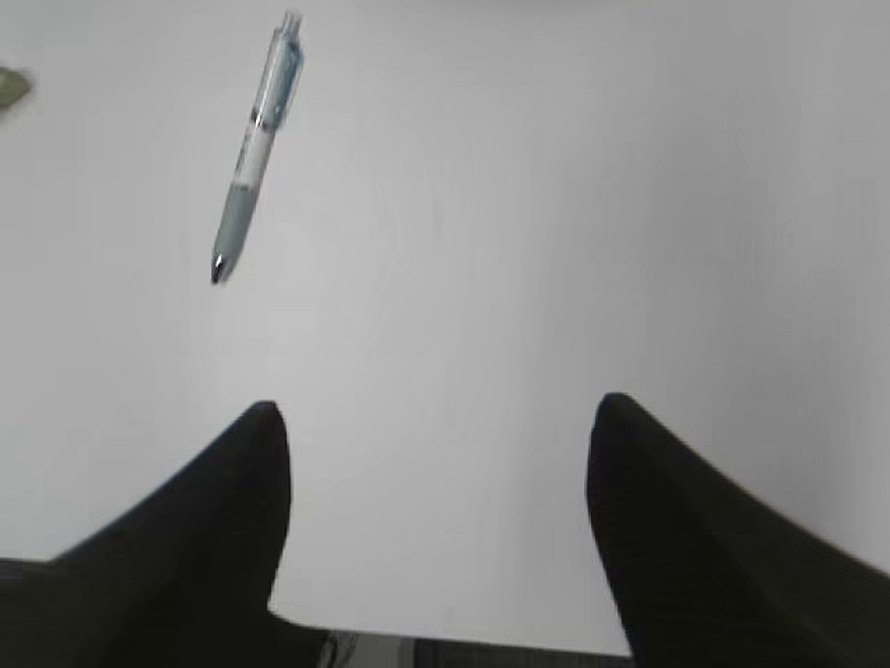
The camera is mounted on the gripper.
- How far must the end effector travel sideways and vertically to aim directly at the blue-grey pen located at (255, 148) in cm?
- left: 8.9 centimeters, up: 0.4 centimeters
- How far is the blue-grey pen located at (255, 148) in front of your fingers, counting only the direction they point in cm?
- 25.1 centimeters
